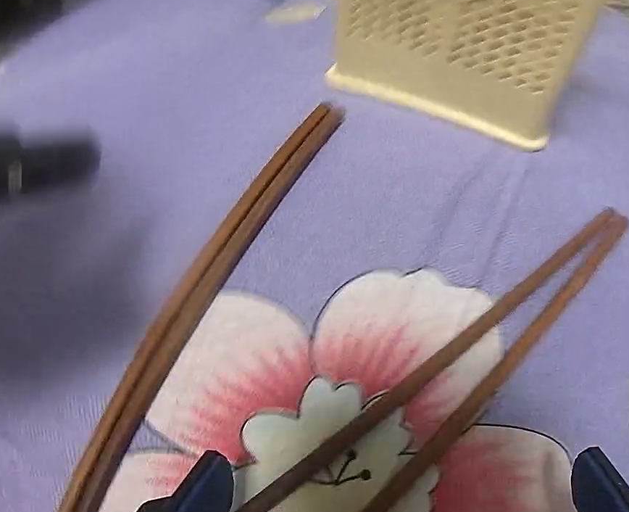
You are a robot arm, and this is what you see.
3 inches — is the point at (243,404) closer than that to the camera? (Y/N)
N.
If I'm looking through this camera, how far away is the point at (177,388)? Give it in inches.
About 5.5 inches.
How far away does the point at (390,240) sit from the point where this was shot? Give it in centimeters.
About 17.6 centimeters.
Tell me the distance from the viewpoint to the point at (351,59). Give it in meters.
About 0.238 meters.
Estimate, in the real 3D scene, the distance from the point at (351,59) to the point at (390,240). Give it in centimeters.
About 12.4 centimeters.
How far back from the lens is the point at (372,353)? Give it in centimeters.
About 14.6 centimeters.
